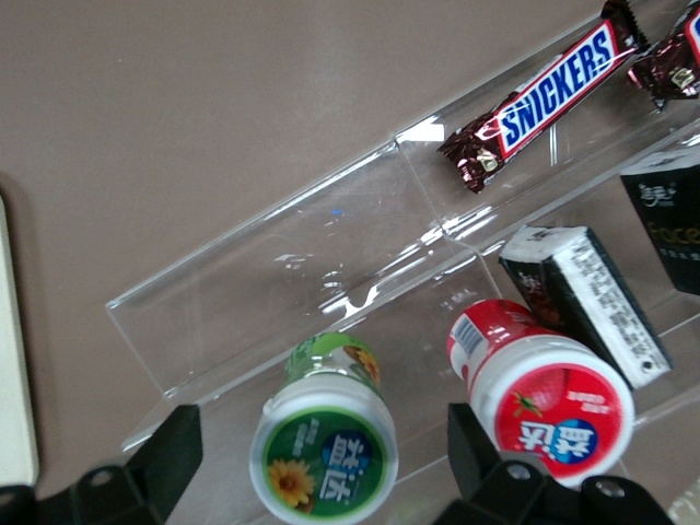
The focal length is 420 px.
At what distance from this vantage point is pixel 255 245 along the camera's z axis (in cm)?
31.6

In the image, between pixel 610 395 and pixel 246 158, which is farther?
pixel 246 158

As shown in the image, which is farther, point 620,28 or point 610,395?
point 620,28

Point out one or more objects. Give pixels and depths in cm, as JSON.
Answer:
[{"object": "green gum", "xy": [325, 442], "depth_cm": 15.1}]

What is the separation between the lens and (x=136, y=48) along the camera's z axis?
302 millimetres

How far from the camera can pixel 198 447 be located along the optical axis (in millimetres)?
137

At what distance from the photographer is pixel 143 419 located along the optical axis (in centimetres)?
33.0

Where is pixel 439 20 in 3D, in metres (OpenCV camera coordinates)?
(0.060, -0.174, 0.299)

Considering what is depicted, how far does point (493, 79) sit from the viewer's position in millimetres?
303

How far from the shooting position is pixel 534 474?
94 millimetres

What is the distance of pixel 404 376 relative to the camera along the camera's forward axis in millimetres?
325

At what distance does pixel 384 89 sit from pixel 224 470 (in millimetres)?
319

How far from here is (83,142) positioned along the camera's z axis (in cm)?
30.9

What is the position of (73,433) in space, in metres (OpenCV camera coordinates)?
(-0.223, 0.135, 0.331)

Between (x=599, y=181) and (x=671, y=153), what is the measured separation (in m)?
0.103

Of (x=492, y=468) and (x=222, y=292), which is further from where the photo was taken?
(x=222, y=292)

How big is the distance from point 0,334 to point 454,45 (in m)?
0.404

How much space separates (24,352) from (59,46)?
0.761 feet
